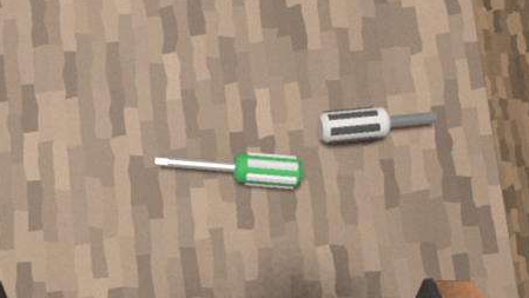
How far forward is the screwdriver at <365, 124>, measured from the fingertips along where the gripper points? Answer in metres. A rough figure will do.
about 0.25 m
Side of the screwdriver at <249, 169> with respect to the end effector: left or right?
right
The screwdriver at <249, 169> — how far ahead of the fingertips along the approach axis? Answer in metres. A rough figure will do.
about 0.23 m
In the direction the gripper is pointing, how far off is the surface at <17, 219>? Answer in metres. A rough figure will do.
about 0.22 m
